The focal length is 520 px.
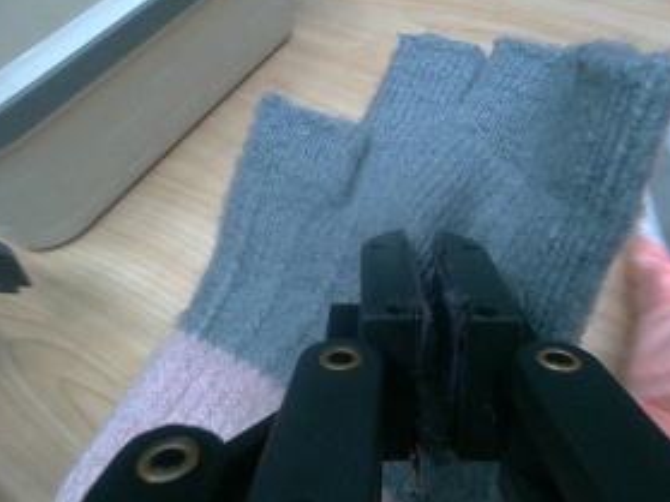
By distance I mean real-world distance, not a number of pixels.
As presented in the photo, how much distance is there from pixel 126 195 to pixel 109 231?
2.6 cm

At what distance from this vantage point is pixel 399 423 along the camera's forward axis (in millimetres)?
78

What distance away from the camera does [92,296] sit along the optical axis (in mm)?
277

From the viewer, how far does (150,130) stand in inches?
12.17

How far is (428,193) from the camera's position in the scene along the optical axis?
124 mm

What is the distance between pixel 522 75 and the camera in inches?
5.00

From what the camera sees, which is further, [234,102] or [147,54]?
[234,102]

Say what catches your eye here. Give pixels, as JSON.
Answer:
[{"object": "pink cuff", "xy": [183, 404]}]

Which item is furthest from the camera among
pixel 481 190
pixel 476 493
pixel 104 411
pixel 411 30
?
pixel 411 30

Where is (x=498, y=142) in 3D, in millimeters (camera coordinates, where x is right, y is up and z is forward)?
(40, 26, 125)

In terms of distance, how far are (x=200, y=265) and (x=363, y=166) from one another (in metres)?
0.16

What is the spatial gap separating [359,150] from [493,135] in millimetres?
36

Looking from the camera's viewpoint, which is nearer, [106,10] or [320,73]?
[320,73]

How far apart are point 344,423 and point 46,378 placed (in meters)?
0.24

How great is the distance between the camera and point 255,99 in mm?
355

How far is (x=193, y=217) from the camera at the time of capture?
30.1 cm

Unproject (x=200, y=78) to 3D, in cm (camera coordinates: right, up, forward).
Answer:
(-8.2, 10.6, 32.5)

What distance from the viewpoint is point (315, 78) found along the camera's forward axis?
0.36 m
